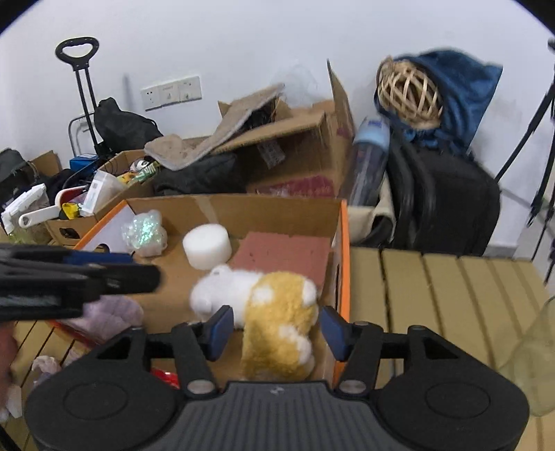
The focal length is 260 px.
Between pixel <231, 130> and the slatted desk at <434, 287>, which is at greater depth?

Pixel <231, 130> is further.

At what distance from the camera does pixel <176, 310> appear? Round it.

Roughly 27 cm from the viewpoint.

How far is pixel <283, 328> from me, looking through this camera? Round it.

It's roughly 19 cm from the lens.

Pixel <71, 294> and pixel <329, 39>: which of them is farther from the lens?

It's pixel <329, 39>.

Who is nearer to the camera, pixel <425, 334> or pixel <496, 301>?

Pixel <425, 334> is the nearer one.

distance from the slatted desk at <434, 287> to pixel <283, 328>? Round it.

Just about 20 cm.

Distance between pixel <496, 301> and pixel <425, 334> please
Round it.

It's about 27 cm.

